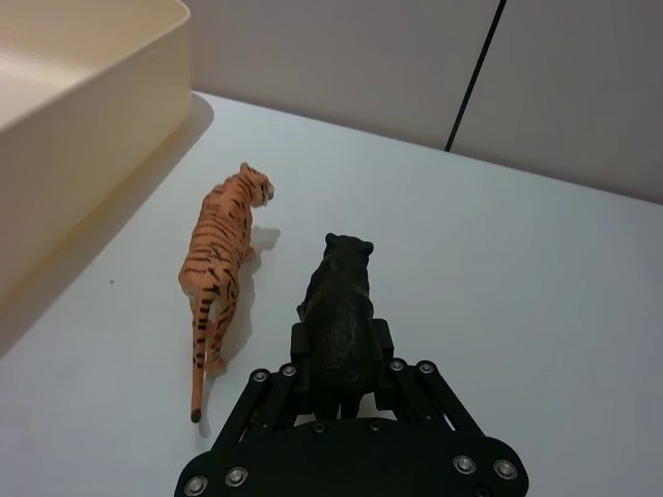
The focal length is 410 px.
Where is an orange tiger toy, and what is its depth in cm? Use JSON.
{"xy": [220, 264], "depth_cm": 16.7}
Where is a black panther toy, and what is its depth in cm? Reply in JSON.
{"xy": [341, 285], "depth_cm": 16.3}
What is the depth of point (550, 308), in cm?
24.8
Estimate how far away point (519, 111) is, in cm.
33.2
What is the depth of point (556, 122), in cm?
33.2
